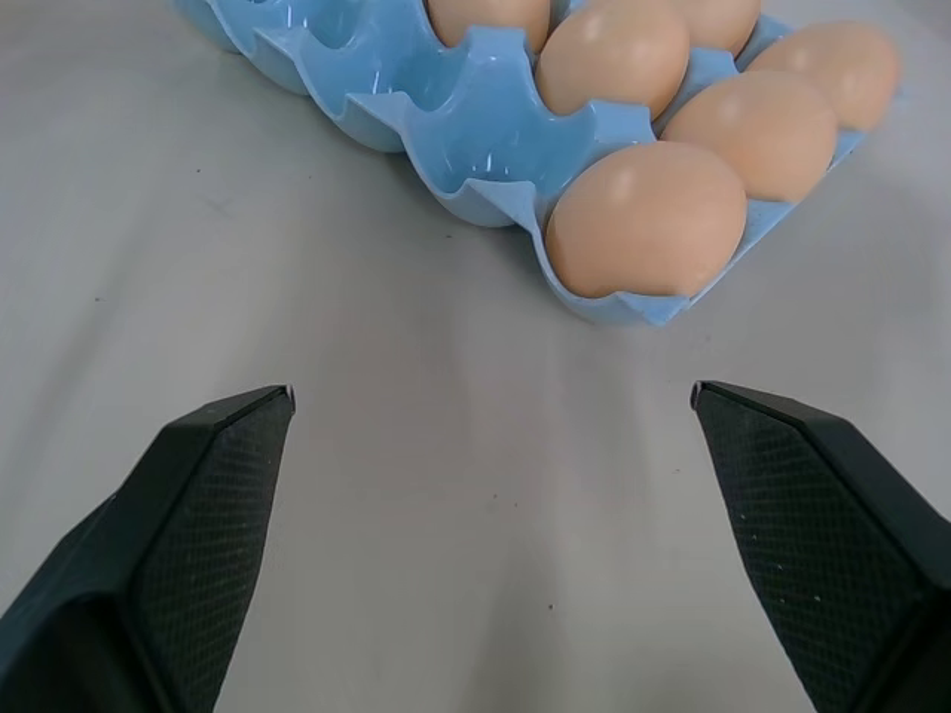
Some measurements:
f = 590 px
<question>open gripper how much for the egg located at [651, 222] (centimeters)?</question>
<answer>5.0cm</answer>
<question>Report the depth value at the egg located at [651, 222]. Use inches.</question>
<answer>5.8in</answer>
